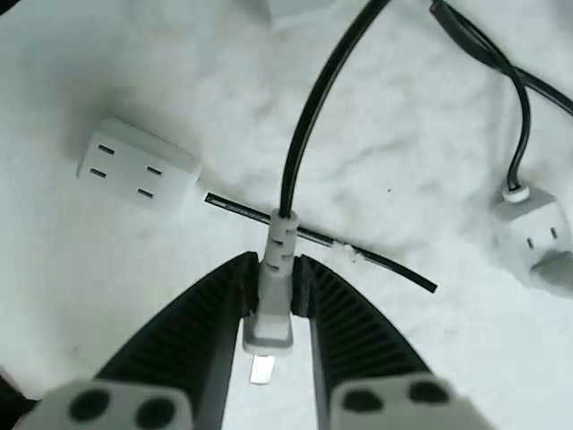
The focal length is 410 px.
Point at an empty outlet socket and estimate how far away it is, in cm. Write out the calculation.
Pixel: (137, 165)
Opposite edges: (88, 145), (186, 188)
Size in the image = sqrt((186 - 88)**2 + (188 - 145)**2) = 107 px
Actual size ~ 4.8 cm
Depth = focal length * actual size / size in the image = 410 * 4.8 / 107 = 18.4 cm
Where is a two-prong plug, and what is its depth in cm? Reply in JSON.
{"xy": [269, 305], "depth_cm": 12.6}
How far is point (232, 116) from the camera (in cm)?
19.4
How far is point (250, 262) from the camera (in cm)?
13.0
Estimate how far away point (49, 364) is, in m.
0.246
